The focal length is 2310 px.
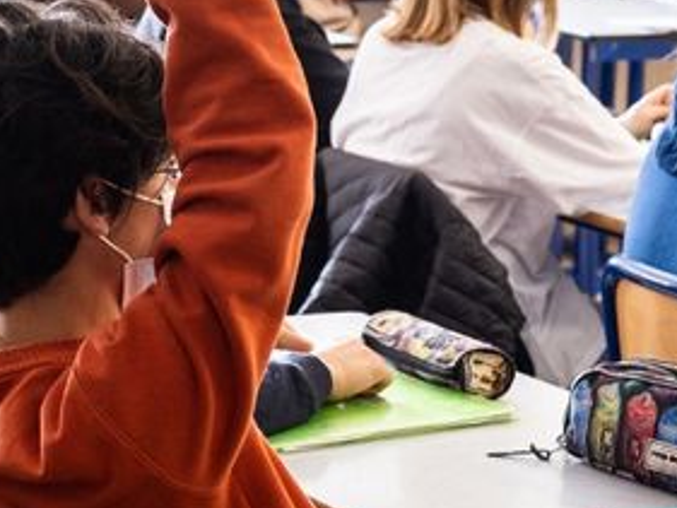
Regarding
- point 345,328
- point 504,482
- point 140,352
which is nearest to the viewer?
point 140,352

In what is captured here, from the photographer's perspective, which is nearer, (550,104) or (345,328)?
(345,328)

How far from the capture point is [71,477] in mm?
1616

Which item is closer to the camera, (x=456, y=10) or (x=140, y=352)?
(x=140, y=352)

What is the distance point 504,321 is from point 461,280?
0.09 m

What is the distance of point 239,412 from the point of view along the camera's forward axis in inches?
64.5

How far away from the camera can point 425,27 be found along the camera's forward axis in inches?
148

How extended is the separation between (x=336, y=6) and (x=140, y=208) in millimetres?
4946

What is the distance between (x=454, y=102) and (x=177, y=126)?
205 cm

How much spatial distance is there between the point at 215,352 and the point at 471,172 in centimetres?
211

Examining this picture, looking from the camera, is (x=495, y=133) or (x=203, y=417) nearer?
(x=203, y=417)

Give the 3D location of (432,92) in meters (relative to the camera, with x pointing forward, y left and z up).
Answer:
(3.69, -0.15, 0.26)

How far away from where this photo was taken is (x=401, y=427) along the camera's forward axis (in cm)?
239

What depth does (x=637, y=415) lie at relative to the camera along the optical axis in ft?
7.28

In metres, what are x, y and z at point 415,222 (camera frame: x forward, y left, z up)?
(3.14, -0.10, 0.04)

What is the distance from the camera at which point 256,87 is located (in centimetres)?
164

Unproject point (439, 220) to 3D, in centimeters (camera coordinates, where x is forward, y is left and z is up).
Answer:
(312, -14, 5)

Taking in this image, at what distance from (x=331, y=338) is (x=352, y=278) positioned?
0.36m

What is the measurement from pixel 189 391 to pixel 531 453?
0.77 metres

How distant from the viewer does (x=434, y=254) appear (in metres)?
3.12

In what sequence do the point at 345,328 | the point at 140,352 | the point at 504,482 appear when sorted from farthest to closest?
the point at 345,328 > the point at 504,482 > the point at 140,352

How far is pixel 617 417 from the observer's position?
2.24 meters

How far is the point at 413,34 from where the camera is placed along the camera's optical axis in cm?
377
